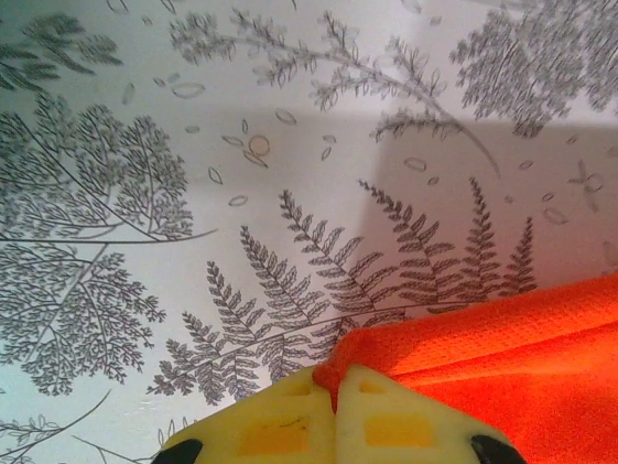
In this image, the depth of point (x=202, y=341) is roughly 6.4 inches.
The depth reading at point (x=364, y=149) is 6.3 inches.
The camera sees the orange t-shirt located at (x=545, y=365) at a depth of 5.9 inches.
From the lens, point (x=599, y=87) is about 6.4 inches away.
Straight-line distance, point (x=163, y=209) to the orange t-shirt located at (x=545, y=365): 5.9 inches.
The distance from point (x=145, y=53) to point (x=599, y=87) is 6.8 inches.
